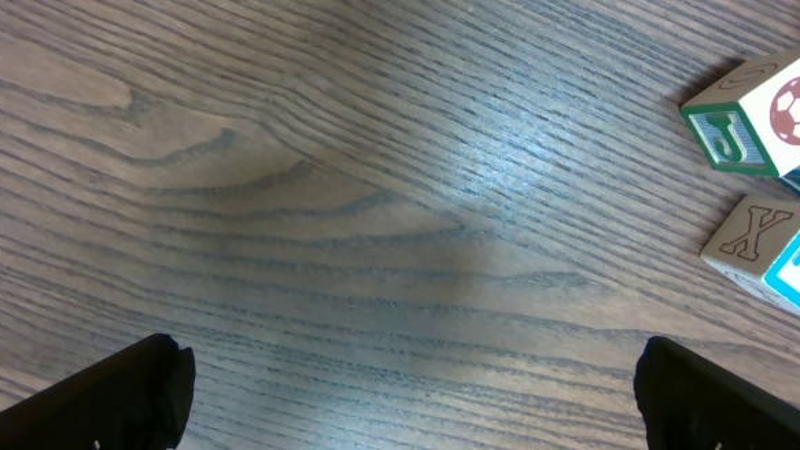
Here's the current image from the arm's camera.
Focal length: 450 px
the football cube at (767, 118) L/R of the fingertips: right
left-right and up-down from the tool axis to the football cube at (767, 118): right: 0.117 metres / up: 0.035 metres
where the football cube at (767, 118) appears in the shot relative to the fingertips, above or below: above
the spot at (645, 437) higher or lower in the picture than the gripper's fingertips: lower
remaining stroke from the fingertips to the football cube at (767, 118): 0.065 metres
